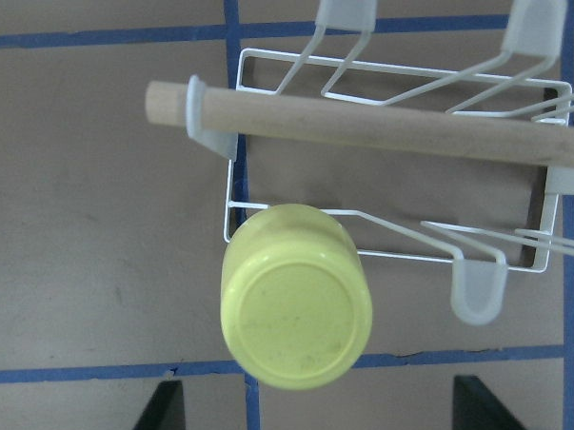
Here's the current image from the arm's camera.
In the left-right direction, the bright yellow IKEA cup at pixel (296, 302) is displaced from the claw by 0.7 centimetres left.
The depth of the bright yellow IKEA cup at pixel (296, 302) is 16.2 centimetres.
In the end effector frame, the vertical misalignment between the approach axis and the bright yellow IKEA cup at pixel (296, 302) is 3.2 centimetres up.
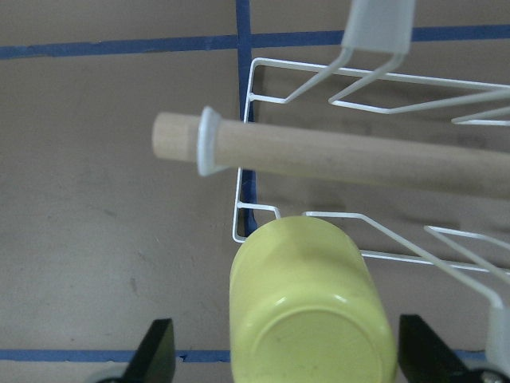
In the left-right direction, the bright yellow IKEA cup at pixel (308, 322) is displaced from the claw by 0.5 centimetres right.
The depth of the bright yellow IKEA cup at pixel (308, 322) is 12.1 centimetres.
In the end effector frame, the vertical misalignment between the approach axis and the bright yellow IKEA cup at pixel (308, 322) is 2.0 centimetres up.
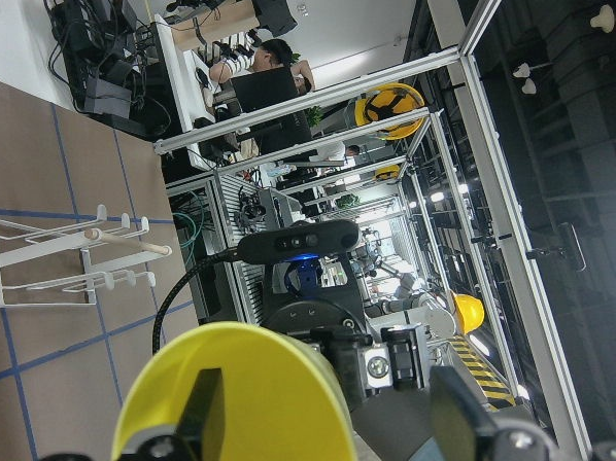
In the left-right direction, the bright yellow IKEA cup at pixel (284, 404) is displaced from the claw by 1.4 centimetres left.
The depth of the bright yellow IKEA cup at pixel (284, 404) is 15.8 centimetres.
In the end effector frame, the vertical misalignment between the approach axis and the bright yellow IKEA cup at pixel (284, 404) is 0.5 centimetres down.
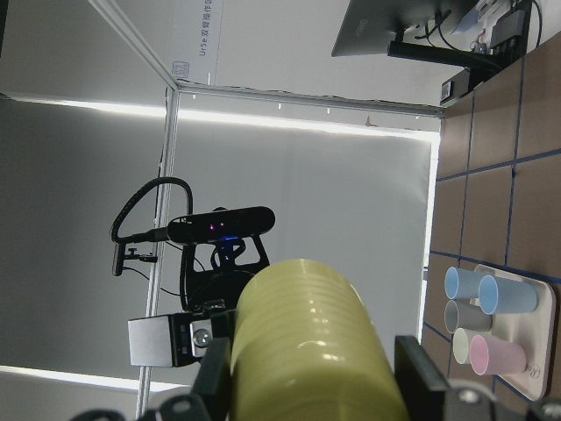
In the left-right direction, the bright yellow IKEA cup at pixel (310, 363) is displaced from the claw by 0.4 centimetres left.
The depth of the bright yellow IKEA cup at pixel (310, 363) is 11.2 centimetres.
